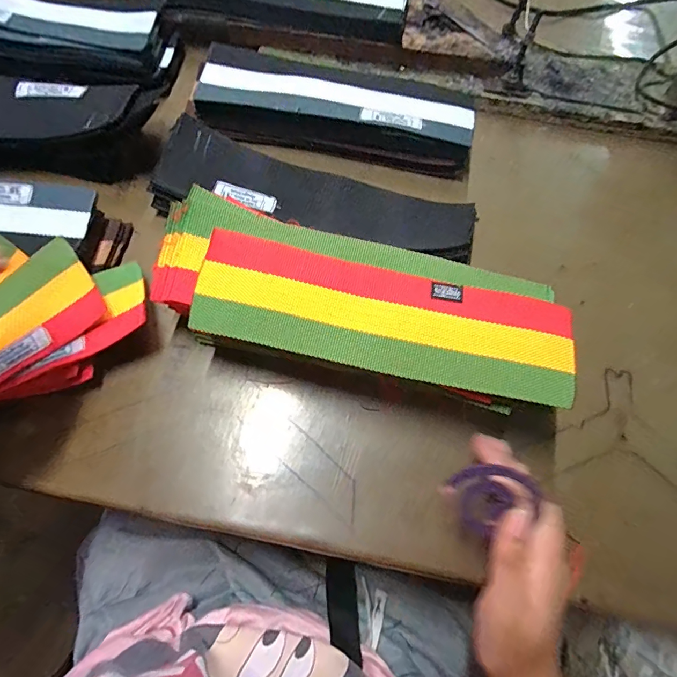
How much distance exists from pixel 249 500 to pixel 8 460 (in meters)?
0.19

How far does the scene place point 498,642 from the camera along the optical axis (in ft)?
0.83

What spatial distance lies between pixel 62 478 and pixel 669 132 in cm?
69.6

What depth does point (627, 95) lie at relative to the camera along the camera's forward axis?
48.6cm

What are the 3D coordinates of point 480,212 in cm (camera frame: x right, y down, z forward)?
(14.8, -13.1, 43.8)

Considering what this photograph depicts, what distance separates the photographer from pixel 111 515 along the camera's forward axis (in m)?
0.47

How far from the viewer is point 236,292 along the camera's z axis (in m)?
0.31

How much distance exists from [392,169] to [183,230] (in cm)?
24.0

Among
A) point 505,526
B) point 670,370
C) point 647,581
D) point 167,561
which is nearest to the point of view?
point 505,526

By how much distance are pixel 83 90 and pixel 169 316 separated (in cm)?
24.3

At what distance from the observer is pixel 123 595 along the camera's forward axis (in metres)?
0.43

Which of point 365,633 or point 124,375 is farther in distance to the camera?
point 365,633

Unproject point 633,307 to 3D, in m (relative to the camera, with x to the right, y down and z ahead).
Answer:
(0.285, -0.030, 0.408)

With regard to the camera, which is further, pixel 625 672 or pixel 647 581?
pixel 625 672

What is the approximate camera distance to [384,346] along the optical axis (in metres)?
0.30

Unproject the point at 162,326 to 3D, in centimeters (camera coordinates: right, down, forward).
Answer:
(-15.6, -1.0, 37.4)

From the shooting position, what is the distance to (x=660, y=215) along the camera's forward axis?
0.45 meters

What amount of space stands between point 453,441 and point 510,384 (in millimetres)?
90

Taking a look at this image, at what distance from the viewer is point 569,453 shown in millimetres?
356

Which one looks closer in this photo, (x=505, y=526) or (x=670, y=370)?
(x=505, y=526)

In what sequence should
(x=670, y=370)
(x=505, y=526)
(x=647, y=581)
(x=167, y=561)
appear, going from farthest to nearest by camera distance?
1. (x=167, y=561)
2. (x=670, y=370)
3. (x=647, y=581)
4. (x=505, y=526)

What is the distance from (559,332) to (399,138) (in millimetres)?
255

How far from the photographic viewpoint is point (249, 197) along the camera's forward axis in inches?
15.75
